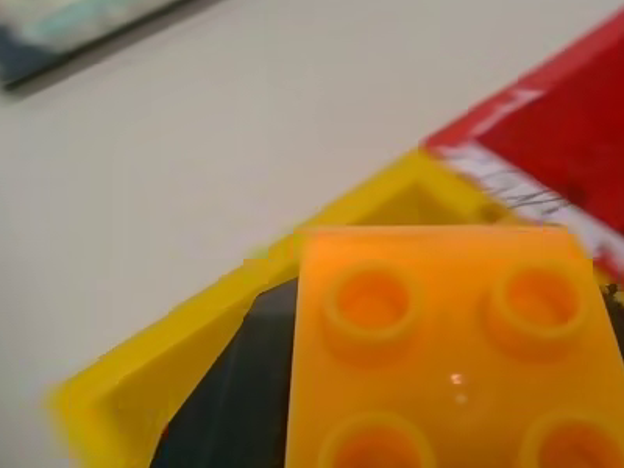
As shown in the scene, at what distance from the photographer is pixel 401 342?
64mm

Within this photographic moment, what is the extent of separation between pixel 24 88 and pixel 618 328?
1.320 feet

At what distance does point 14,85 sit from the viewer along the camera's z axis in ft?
1.31

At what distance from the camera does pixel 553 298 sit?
0.222ft

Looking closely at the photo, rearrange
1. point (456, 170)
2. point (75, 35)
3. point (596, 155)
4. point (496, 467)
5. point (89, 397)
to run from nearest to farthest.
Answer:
point (496, 467) < point (89, 397) < point (456, 170) < point (596, 155) < point (75, 35)

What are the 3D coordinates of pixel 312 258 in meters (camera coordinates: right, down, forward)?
(0.000, 0.003, 0.073)

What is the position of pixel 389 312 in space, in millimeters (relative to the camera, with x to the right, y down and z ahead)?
(9, 9, 68)

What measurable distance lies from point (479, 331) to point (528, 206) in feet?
0.35

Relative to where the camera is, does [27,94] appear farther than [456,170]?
Yes

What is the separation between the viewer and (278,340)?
75 mm

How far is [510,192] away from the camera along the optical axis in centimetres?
16.6

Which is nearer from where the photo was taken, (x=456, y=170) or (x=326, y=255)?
(x=326, y=255)

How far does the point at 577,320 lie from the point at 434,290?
0.051 ft

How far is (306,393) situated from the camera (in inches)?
2.48

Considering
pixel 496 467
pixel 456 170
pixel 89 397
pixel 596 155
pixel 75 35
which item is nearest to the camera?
pixel 496 467

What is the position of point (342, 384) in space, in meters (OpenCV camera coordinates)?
(0.003, 0.015, 0.063)

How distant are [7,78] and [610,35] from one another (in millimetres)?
327

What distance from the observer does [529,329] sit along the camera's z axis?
62mm

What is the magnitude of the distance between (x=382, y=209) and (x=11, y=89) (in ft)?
1.03

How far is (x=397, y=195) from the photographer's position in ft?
0.57

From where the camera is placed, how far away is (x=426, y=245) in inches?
2.86

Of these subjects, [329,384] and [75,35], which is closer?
[329,384]
